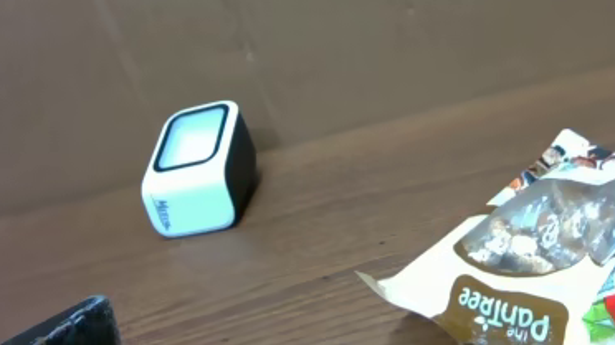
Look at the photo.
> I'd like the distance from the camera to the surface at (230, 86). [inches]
25.3
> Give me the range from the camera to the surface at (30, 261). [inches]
24.7
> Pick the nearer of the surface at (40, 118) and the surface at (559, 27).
surface at (559, 27)
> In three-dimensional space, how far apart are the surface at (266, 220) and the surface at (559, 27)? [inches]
14.9
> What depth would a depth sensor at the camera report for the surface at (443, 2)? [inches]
22.0
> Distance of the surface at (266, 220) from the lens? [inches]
20.7
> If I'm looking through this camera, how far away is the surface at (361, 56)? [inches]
23.7
